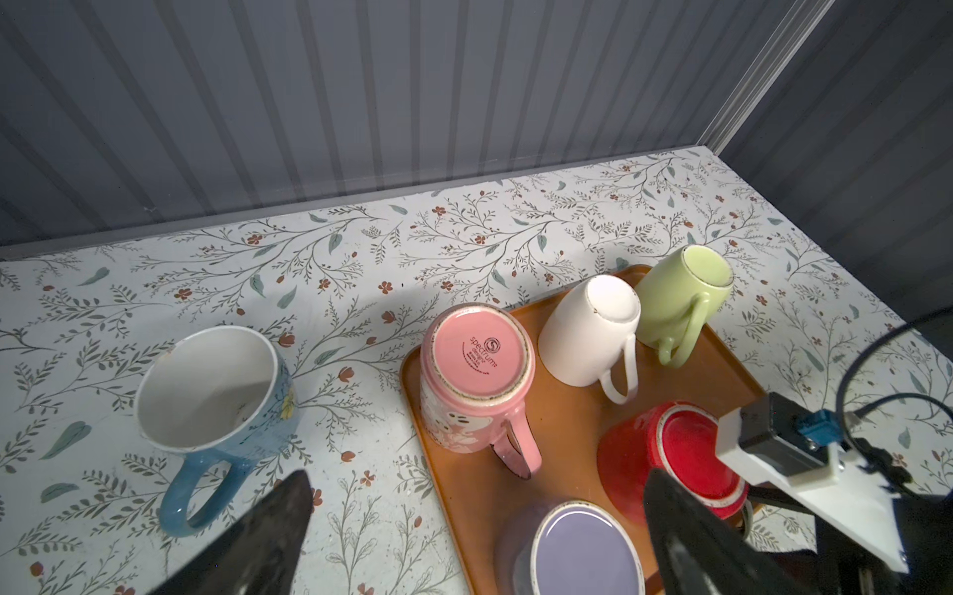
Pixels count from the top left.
**How far do the fingertips need to slide left or right to match up with the blue mug at 216,392?
(1) right: 8.6 in
(2) left: 8.6 in**
(2)

**Compute the distance along the gripper's forward axis from the finger tips to the blue mug at 216,392.
(1) 10.3 in
(2) 3.6 in
(3) 6.1 in**
(3)

**The tray at 567,422, left or right of the fingertips, and how much?
(1) right: 3.7 in
(2) left: 3.7 in**
(1)

**Does the extended centerline of the gripper come within 0.93 in of the pink mug at 477,355?
(1) Yes
(2) No**
(2)

